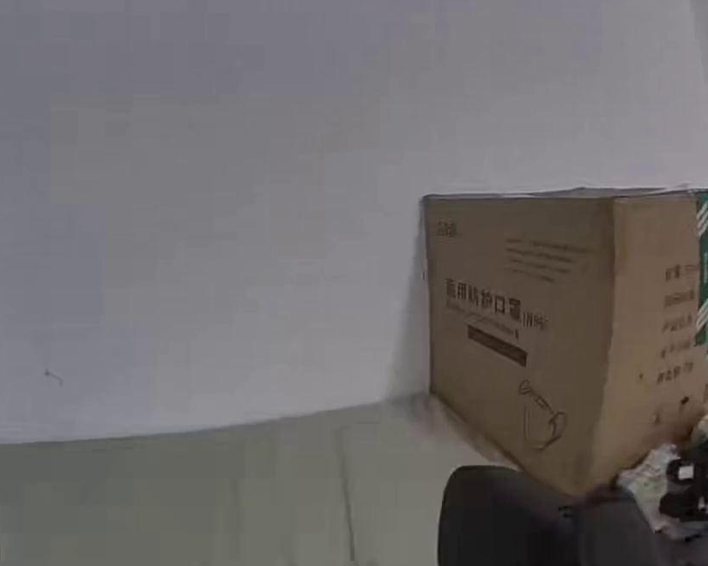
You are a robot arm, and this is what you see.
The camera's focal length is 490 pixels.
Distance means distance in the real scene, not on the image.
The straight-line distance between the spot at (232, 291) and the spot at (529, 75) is 98.1 centimeters.
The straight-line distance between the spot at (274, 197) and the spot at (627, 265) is 72.7 centimeters.
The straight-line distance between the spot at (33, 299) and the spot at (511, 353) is 100.9 centimeters.
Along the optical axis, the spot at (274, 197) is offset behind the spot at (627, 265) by 41.4 centimeters.
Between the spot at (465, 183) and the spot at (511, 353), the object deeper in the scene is the spot at (465, 183).
